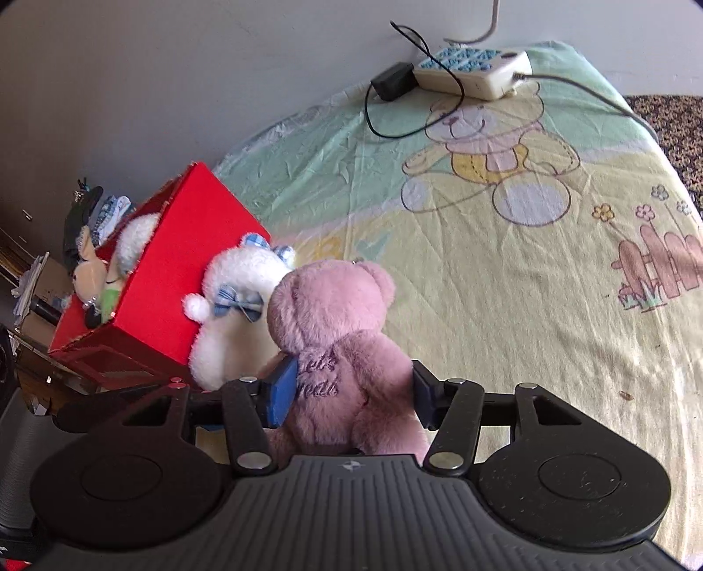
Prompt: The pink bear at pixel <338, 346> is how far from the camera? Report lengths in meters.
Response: Maybe 0.137 m.

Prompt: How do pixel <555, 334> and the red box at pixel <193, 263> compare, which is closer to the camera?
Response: Pixel <555, 334> is nearer the lens.

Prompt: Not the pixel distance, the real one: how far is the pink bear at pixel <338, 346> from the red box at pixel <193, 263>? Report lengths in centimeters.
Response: About 18.0 cm, straight-line.

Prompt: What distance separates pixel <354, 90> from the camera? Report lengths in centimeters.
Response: Its depth is about 48.8 cm.

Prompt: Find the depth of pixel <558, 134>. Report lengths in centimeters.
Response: Somewhere near 23.9 cm.

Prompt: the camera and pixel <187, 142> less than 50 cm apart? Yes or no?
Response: No.

